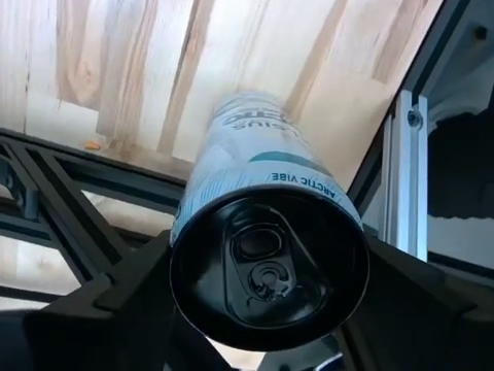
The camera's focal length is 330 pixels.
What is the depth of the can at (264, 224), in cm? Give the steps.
True size ~ 5.4 cm
Edge pixels: (171, 291), (332, 177)
Apparent size = sqrt((332 - 171)**2 + (291 - 177)**2) = 197 px
Depth = focal length * true size / apparent size = 330 * 5.4 / 197 = 9.0 cm
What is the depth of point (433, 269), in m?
0.077
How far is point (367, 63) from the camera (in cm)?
24.4
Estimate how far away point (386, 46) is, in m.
0.238
